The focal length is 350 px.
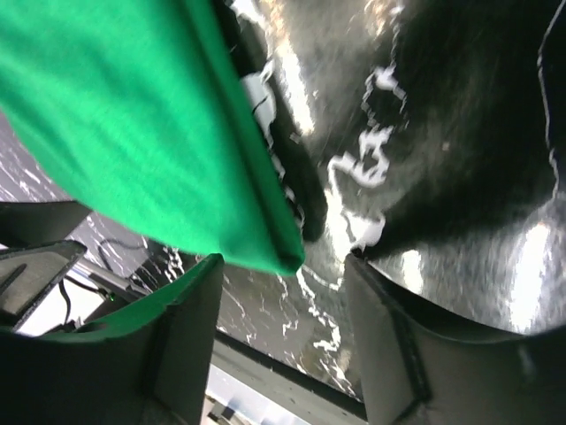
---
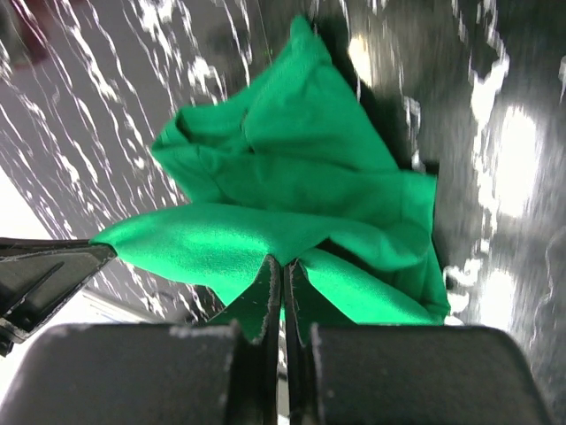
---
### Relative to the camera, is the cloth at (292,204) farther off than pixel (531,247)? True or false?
true

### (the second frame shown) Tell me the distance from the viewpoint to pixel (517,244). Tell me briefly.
Looking through the camera, pixel (517,244) is about 8.3 inches away.

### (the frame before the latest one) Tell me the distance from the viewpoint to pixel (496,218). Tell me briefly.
The z-distance from the camera to pixel (496,218) is 3.8 inches.

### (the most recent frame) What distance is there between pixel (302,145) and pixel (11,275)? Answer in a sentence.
Measured point to point, pixel (302,145) and pixel (11,275) are 8.7 inches apart.

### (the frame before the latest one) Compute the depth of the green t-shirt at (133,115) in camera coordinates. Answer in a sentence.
In camera coordinates, the green t-shirt at (133,115) has a depth of 5.1 inches.

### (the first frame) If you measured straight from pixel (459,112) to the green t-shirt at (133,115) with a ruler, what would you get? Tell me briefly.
Straight-line distance, pixel (459,112) to the green t-shirt at (133,115): 4.4 inches.

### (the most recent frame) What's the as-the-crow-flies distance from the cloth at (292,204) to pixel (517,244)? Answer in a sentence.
In the real scene, the cloth at (292,204) and pixel (517,244) are separated by 6.0 inches, point to point.

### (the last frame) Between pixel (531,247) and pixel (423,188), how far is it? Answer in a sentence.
The direct distance between pixel (423,188) and pixel (531,247) works out to 2.9 inches.

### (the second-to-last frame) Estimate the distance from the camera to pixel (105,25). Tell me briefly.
The distance between the lens and pixel (105,25) is 4.3 inches.

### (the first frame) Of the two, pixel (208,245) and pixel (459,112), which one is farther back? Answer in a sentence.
As for pixel (208,245) and pixel (459,112), the farther away is pixel (208,245).

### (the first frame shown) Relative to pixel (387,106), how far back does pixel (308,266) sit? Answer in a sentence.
With pixel (387,106) set to zero depth, pixel (308,266) sits at 3.2 inches.

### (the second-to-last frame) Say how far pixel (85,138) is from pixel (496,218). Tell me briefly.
distance from pixel (85,138) to pixel (496,218) is roughly 6.7 inches

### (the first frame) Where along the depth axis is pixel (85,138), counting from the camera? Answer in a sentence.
Relative to the camera, pixel (85,138) sits at a depth of 6.4 inches.

